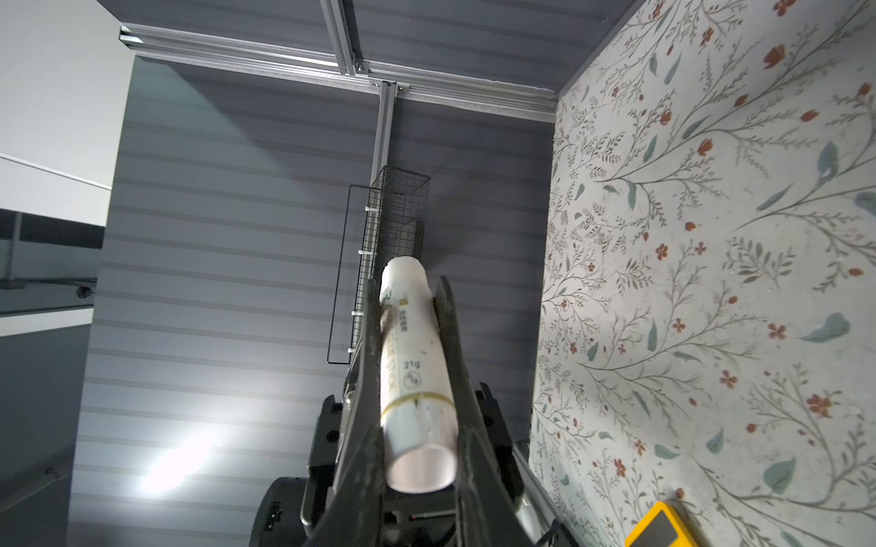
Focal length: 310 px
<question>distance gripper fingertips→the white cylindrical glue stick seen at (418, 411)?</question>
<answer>Looks like 14 millimeters.</answer>
